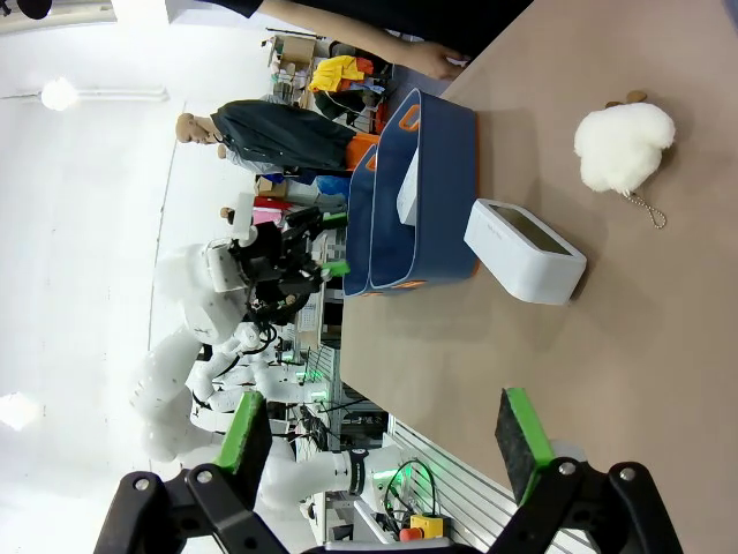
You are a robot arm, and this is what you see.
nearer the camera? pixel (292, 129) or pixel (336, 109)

Should be pixel (292, 129).

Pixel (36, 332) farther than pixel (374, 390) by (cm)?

Roughly 259 centimeters.

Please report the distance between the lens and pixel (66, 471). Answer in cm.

Roughly 356 centimeters from the viewpoint.

